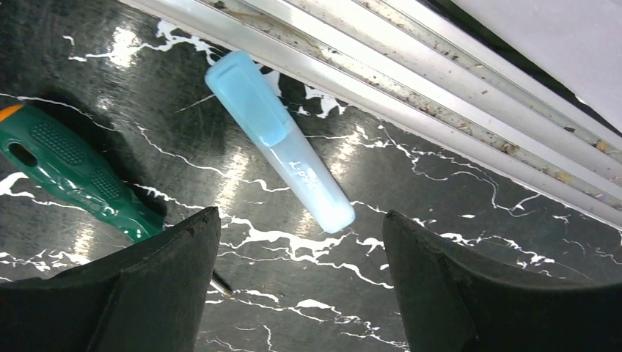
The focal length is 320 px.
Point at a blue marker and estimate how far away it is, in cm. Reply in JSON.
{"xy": [236, 82], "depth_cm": 14.6}
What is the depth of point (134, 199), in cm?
16.6
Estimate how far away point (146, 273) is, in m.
0.082
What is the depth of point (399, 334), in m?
0.285
